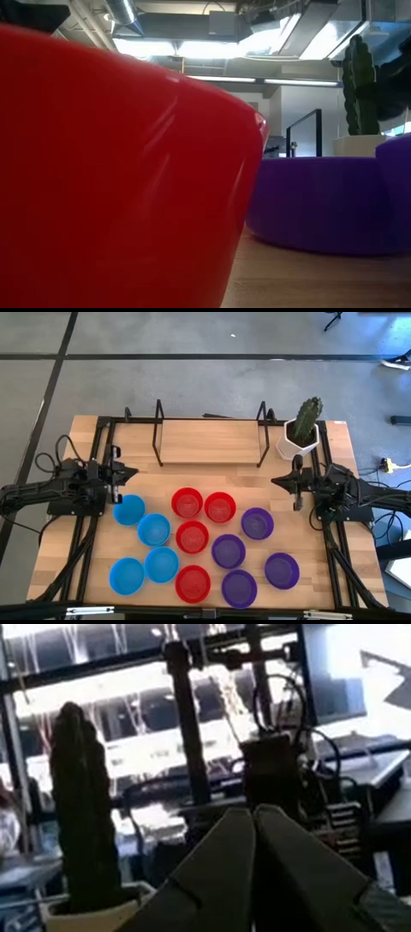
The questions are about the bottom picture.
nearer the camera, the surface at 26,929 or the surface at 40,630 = the surface at 26,929
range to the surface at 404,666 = 10.3 feet
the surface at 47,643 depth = 11.0 feet
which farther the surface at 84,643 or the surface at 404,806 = the surface at 84,643
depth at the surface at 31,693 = 11.0 feet
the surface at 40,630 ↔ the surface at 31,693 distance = 1.2 feet
